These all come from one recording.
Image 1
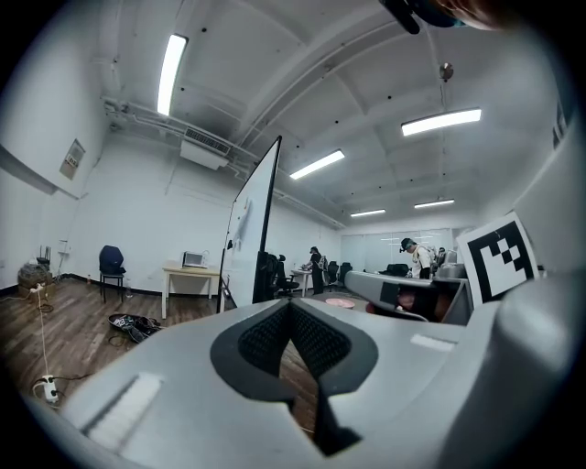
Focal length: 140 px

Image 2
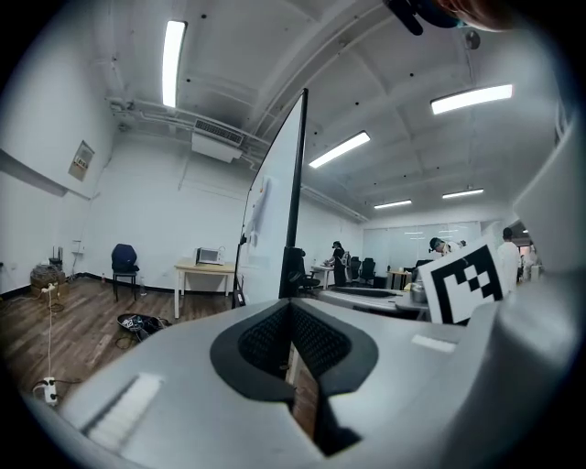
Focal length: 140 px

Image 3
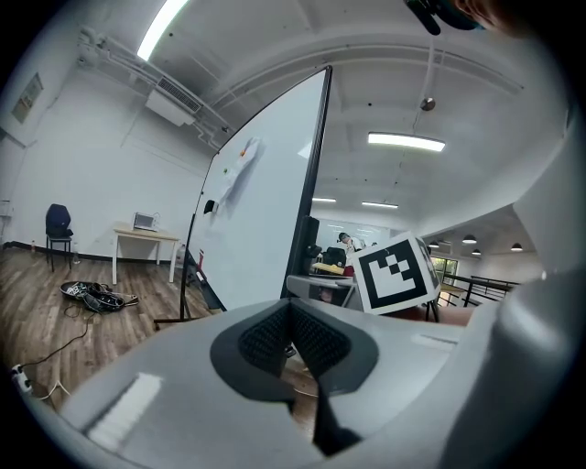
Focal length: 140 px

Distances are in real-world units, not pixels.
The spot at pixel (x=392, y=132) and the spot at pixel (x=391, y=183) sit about 318 cm from each other.
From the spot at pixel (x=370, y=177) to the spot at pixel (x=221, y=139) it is 440 cm.
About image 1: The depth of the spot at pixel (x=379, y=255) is 457 cm.
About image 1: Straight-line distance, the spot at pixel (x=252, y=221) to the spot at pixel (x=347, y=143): 305 cm.
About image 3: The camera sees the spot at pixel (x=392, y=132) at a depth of 140 cm.
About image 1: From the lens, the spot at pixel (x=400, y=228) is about 428 cm away.
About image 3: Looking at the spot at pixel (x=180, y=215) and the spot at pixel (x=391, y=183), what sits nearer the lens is the spot at pixel (x=180, y=215).
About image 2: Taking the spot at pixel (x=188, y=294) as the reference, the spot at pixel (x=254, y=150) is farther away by 44 cm.
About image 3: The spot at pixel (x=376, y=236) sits 496 cm from the camera.
